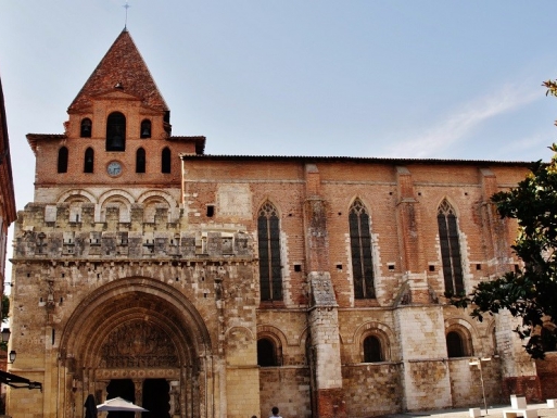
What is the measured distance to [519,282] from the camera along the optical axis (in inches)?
515

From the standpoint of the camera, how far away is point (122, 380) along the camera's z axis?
24.9 meters

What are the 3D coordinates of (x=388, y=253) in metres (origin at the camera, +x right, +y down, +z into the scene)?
(4.89, 1.99, 30.01)

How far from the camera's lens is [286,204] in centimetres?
2957

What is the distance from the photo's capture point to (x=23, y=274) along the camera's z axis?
71.3ft

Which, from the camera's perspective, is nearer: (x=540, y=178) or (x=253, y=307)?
(x=540, y=178)

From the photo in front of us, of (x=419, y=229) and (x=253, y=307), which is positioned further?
(x=419, y=229)

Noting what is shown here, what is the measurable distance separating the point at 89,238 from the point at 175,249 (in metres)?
2.95

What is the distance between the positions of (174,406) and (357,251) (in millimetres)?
10845

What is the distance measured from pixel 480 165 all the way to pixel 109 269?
18563 mm

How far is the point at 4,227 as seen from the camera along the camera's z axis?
971 inches

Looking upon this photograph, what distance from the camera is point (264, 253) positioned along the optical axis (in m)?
28.8

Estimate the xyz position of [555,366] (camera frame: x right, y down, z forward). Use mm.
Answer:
(12198, 6946, 29932)

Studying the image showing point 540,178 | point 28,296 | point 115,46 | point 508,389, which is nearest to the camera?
point 540,178

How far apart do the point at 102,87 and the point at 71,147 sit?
4656 mm

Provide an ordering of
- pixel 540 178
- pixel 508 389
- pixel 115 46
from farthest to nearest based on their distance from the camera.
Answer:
pixel 115 46 > pixel 508 389 > pixel 540 178

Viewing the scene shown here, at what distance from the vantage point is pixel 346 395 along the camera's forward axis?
89.8ft

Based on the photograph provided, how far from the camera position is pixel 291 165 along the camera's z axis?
98.9ft

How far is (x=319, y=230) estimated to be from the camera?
28776 millimetres

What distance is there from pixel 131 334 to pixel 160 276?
10.4 ft

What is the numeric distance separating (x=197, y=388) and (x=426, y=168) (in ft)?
50.6

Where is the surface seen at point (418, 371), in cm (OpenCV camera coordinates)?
(577, 673, 2778)

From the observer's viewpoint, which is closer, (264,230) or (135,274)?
(135,274)
